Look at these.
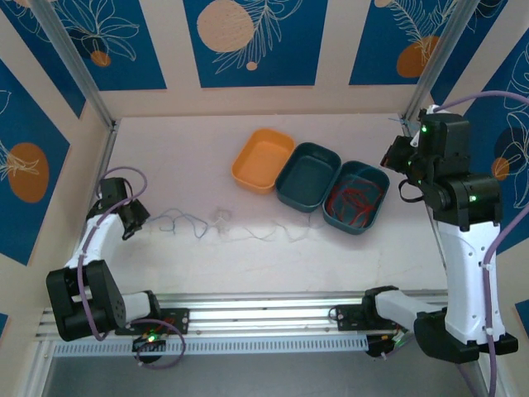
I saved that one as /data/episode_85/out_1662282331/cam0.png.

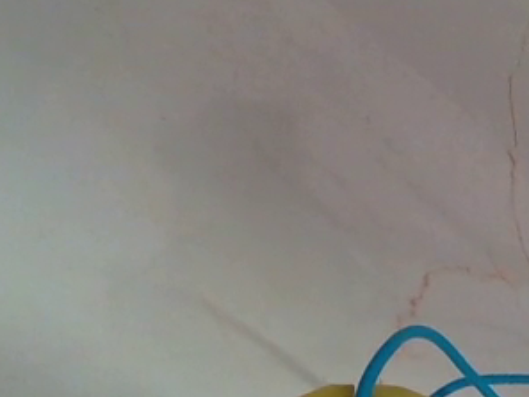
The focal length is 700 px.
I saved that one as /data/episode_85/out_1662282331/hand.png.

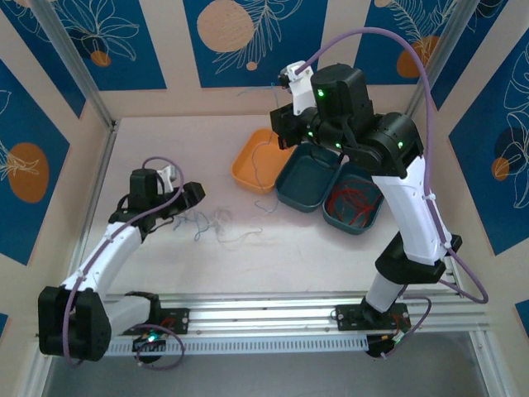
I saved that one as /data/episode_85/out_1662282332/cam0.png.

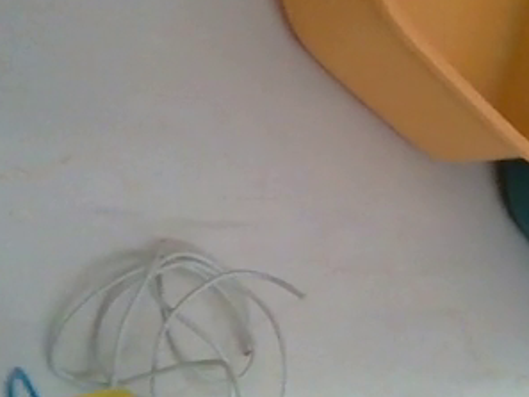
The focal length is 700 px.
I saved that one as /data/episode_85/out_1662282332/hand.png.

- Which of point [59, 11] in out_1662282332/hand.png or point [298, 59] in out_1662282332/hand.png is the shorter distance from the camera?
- Between point [59, 11] in out_1662282332/hand.png and point [298, 59] in out_1662282332/hand.png, the one closer to the camera is point [59, 11] in out_1662282332/hand.png.
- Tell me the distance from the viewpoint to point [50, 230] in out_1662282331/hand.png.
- From where the picture was taken, point [50, 230] in out_1662282331/hand.png is about 0.151 m away.
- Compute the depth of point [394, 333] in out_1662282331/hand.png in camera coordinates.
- Looking through the camera, point [394, 333] in out_1662282331/hand.png is about 0.155 m away.
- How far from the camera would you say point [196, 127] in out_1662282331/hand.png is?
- The camera depth at point [196, 127] in out_1662282331/hand.png is 0.151 m.
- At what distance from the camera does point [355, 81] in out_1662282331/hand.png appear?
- The estimated depth of point [355, 81] in out_1662282331/hand.png from the camera is 0.151 m.
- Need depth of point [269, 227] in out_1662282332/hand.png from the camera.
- The distance between the camera and point [269, 227] in out_1662282332/hand.png comes out to 0.272 m.
